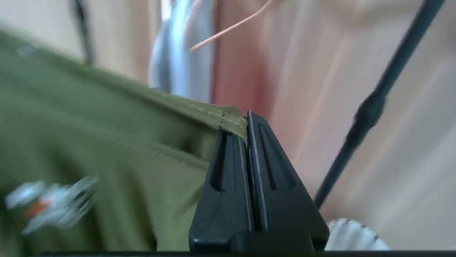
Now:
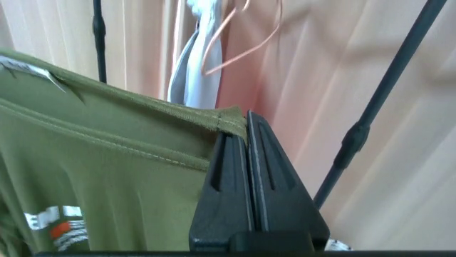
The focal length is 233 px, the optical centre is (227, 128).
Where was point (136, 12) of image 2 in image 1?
out of view
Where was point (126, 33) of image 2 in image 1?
[109, 12]
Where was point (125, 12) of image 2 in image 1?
out of view
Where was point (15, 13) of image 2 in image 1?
out of view
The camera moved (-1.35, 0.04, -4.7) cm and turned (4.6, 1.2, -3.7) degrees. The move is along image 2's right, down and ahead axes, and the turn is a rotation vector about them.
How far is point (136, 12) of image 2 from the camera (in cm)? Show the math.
Match in image 1: out of view, so can't triangulate
Depth ~ 64.7 cm
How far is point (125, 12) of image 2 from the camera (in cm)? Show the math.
Match in image 1: out of view, so can't triangulate
Depth ~ 64.6 cm
